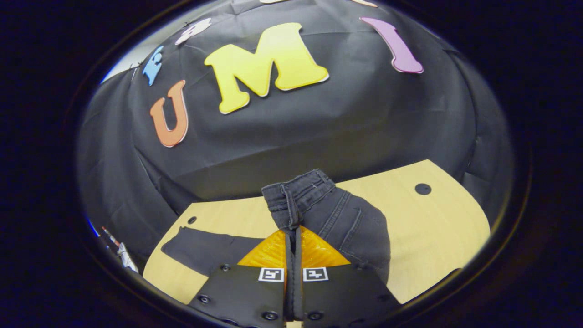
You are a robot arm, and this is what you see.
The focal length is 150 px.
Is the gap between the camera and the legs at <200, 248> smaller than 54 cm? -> yep
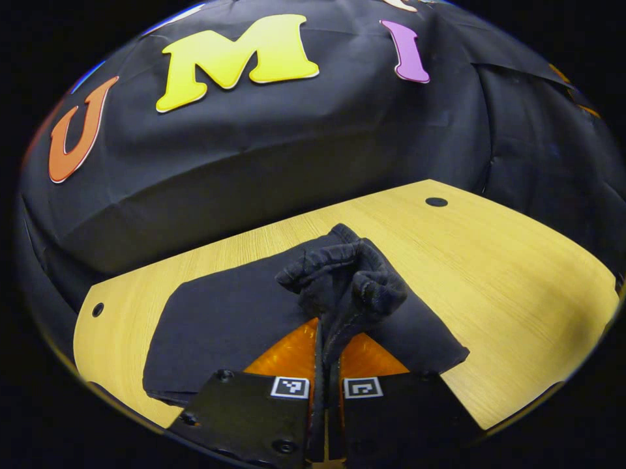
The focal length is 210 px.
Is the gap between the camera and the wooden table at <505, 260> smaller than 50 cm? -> yep
